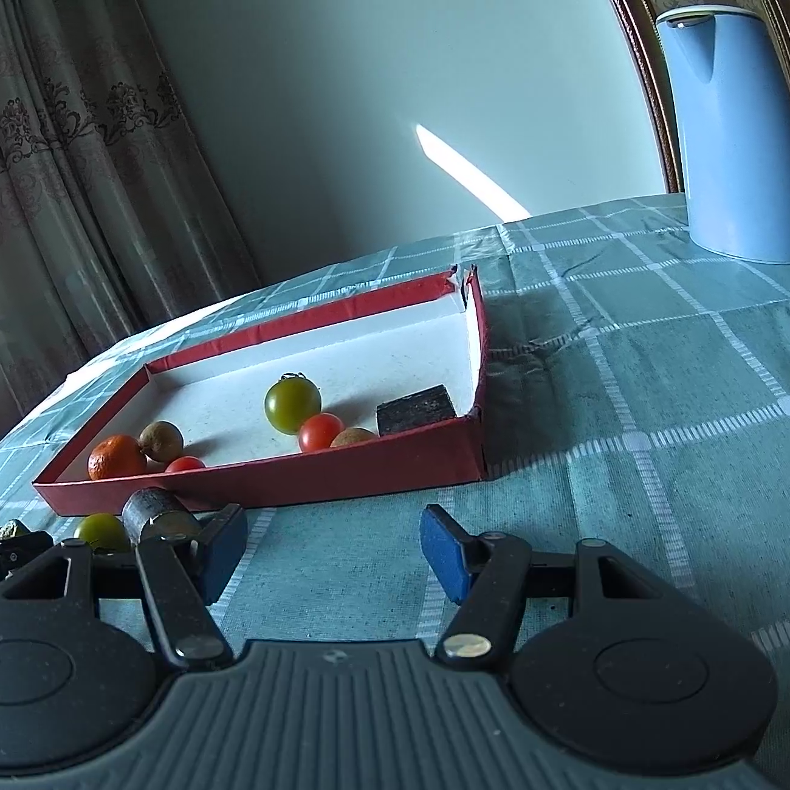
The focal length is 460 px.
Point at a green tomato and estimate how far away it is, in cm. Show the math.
Location: (293, 398)
Edges: (270, 423), (312, 383)
Size in pixels = √((312 − 270)² + (423 − 383)²) = 58 px
Actual size ≈ 3.4 cm
Distance = focal length × actual size / size in pixels = 460 × 3.4 / 58 = 27.0 cm
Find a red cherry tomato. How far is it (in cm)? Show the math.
Location: (320, 429)
Edges: (298, 439), (343, 424)
Size in pixels = √((343 − 298)² + (439 − 424)²) = 47 px
Actual size ≈ 2.5 cm
Distance = focal length × actual size / size in pixels = 460 × 2.5 / 47 = 24.5 cm
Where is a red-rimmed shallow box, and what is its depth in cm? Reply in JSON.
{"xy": [377, 347], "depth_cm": 33.9}
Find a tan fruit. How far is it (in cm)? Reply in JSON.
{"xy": [161, 440], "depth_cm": 29.4}
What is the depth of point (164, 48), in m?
1.055
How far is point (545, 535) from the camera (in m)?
0.152
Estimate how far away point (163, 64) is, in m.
1.095
